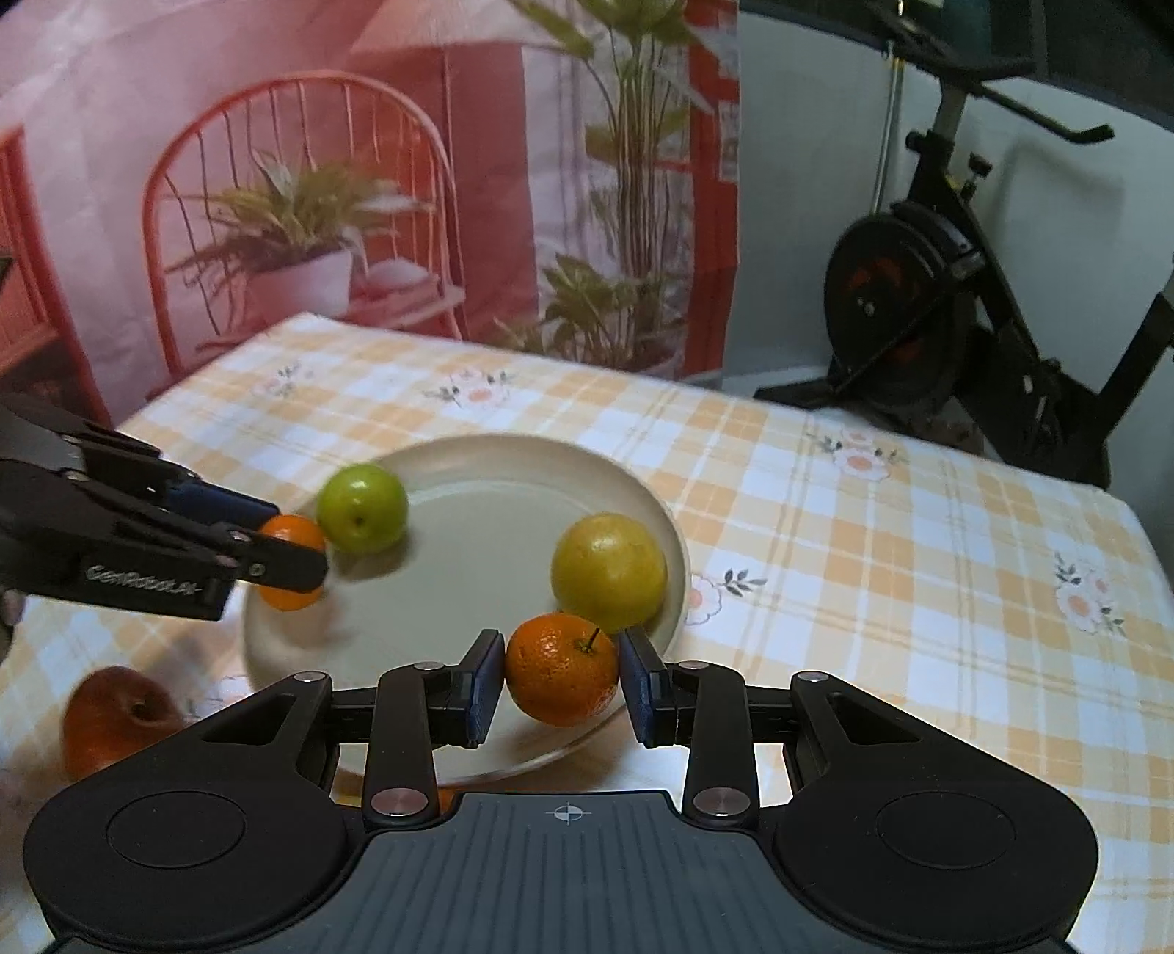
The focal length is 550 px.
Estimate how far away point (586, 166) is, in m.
0.68
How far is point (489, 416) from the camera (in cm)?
36.8
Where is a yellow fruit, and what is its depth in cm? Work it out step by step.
Position in the image: (610, 573)
Edges: (557, 544), (666, 600)
Apparent size = sqrt((666 - 557)^2 + (600 - 544)^2) = 123 px
Physical size ≈ 4.8 cm
Distance = focal length * physical size / apparent size = 550 * 4.8 / 123 = 21.5 cm
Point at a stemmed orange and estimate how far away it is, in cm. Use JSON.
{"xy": [562, 672], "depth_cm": 13.3}
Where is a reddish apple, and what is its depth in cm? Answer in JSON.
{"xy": [118, 720], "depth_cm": 13.6}
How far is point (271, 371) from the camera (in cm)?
46.2
